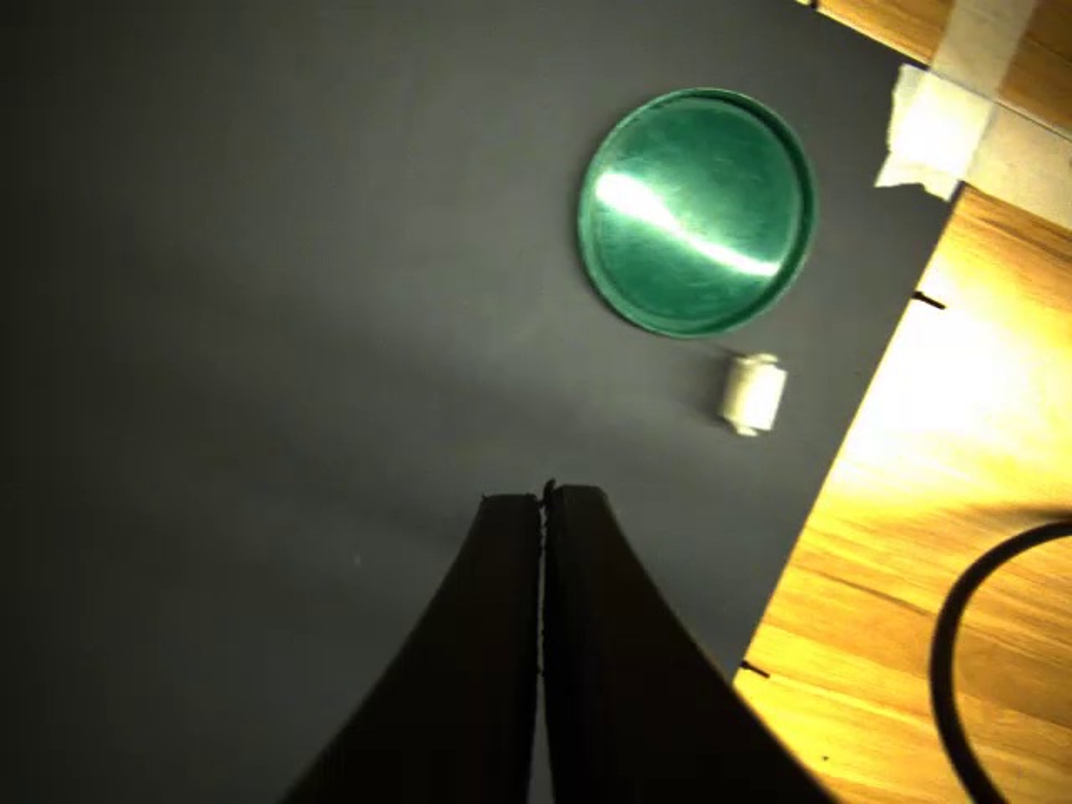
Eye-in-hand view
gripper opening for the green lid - 3.0 in
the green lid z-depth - 12.8 in
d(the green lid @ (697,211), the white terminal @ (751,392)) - 2.4 in
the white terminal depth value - 12.8 in
